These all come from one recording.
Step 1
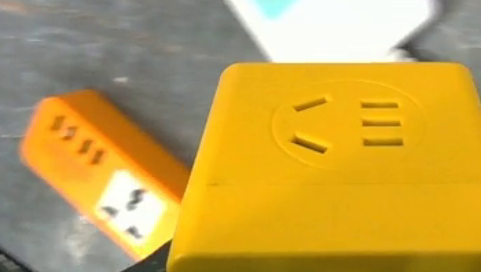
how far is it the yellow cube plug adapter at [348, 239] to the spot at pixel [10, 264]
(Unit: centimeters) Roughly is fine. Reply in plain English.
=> That's roughly 41cm.
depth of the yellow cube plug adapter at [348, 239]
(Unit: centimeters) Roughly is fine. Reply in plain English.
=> About 9cm from the camera.
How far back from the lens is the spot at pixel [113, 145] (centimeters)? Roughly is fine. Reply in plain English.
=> 35cm or so.
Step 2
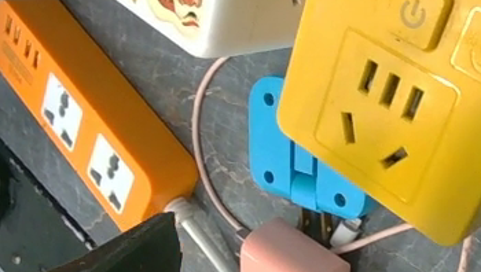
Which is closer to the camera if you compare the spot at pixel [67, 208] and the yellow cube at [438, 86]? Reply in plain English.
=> The yellow cube at [438, 86] is in front.
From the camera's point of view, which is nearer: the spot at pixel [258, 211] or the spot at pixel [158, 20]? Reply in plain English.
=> The spot at pixel [158, 20].
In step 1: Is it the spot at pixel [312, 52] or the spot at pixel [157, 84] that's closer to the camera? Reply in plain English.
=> The spot at pixel [312, 52] is closest.
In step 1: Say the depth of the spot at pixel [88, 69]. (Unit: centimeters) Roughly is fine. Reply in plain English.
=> I'd estimate 39cm.
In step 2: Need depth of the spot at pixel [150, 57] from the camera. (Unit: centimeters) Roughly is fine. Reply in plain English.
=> The camera is 34cm from the spot at pixel [150, 57].
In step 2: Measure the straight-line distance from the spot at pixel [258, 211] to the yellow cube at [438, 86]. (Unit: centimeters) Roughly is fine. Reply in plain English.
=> Around 19cm.
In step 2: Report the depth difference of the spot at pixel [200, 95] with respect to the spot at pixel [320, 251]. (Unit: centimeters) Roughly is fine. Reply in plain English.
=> The spot at pixel [200, 95] is farther by 6cm.
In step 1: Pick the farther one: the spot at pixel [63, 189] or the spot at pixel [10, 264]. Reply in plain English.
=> The more distant is the spot at pixel [10, 264].
